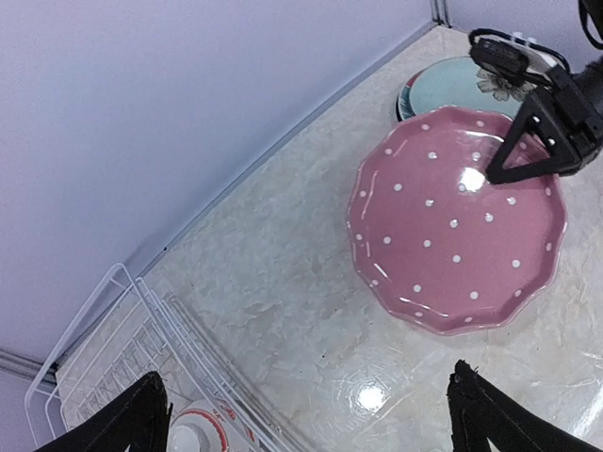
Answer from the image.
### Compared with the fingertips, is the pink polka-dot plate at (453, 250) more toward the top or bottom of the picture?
top

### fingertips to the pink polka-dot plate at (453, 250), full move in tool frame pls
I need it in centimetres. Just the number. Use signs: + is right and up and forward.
[12.8, -4.7, 16.5]

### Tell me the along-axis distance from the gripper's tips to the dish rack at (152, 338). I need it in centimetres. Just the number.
27.3

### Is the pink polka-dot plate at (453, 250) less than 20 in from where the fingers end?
yep

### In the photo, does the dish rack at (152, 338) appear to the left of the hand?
yep

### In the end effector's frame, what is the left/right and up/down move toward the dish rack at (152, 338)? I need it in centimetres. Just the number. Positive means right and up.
[-23.0, -26.7]

